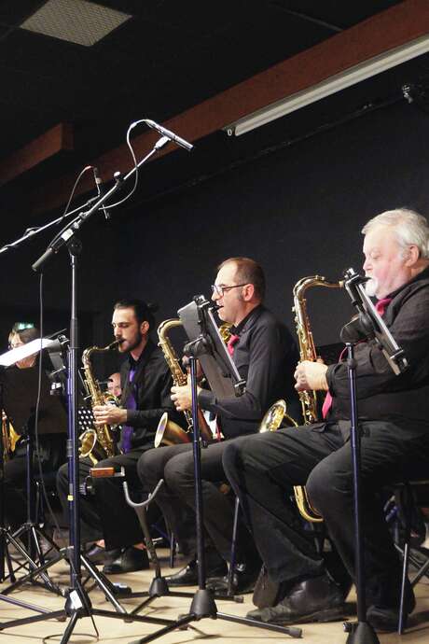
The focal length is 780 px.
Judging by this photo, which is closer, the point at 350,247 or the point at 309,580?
the point at 309,580

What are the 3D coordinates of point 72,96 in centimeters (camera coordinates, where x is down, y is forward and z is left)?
(-188, 651, 119)

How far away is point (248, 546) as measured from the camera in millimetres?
3594

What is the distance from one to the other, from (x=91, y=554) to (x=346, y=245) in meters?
3.08

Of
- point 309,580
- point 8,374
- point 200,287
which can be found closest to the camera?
point 309,580

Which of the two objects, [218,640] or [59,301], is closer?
[218,640]

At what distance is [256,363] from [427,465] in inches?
41.3

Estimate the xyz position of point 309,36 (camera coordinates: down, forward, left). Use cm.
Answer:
(-207, 568, -69)

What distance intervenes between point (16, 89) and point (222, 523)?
4308 millimetres

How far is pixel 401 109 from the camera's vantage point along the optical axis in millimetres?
5988

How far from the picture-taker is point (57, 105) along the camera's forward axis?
6672mm

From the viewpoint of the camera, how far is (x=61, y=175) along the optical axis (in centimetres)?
816

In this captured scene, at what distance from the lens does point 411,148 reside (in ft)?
19.3

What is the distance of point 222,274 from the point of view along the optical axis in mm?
4117

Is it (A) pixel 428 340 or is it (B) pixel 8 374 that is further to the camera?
(B) pixel 8 374

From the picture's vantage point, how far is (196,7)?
5.28 meters

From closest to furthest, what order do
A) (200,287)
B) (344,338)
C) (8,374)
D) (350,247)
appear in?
(344,338) → (8,374) → (350,247) → (200,287)

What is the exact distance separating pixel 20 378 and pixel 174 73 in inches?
124

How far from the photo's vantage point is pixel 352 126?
6.36 metres

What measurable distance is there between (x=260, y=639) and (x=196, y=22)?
4.21 metres

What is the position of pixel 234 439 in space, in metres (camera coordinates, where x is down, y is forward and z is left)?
(0.53, 3.50, -0.09)

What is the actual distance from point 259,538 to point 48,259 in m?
1.37

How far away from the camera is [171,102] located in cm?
665
